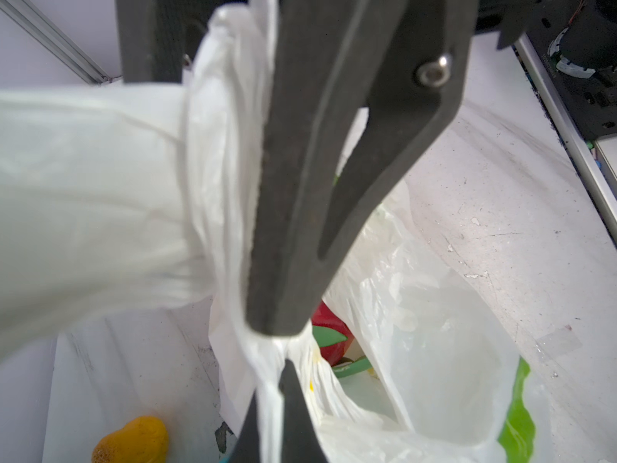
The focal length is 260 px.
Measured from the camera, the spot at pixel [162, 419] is 12 in away.
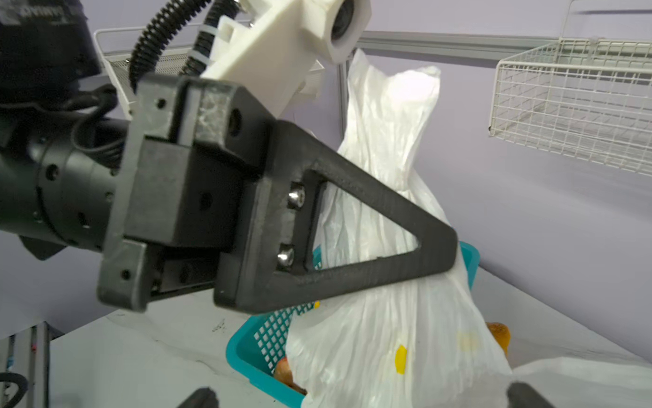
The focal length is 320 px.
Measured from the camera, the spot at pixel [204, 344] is 22 in away.
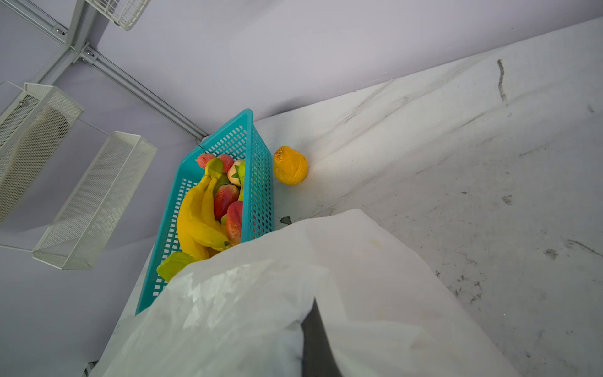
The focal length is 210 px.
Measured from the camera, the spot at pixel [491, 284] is 8 in away.
